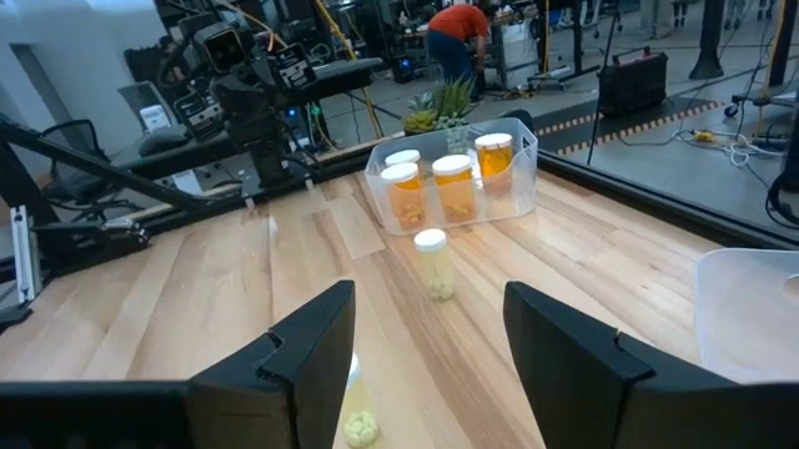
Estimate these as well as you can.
Does the end effector have to travel left to line up with the round white bottle cap located at x=492, y=141?

no

